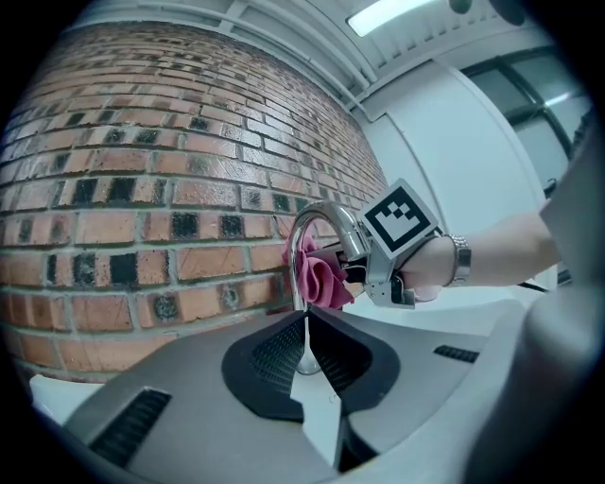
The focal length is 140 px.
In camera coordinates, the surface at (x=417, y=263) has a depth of 0.144 meters.
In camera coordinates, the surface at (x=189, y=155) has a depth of 0.205 meters.
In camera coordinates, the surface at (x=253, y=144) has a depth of 0.314 meters.
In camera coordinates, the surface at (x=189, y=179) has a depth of 0.202 meters.
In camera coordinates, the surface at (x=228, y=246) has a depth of 0.230 meters.
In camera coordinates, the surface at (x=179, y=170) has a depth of 0.190 meters.
